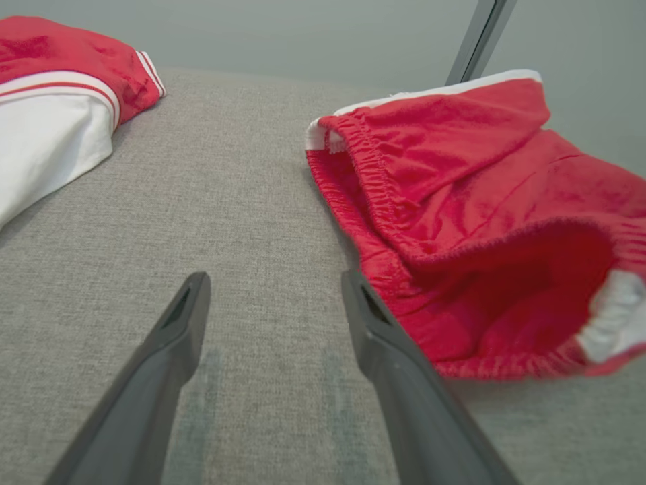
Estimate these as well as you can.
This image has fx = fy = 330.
Is pixel (x=69, y=378) more remote from the camera than pixel (x=20, y=45)? Answer: no
How far into the scene is pixel (x=472, y=184), counting from the camera, in cm? Answer: approximately 20.0 centimeters
I'd like the distance from the camera to pixel (x=77, y=81). (Unit: cm) Answer: approximately 18.1 centimeters
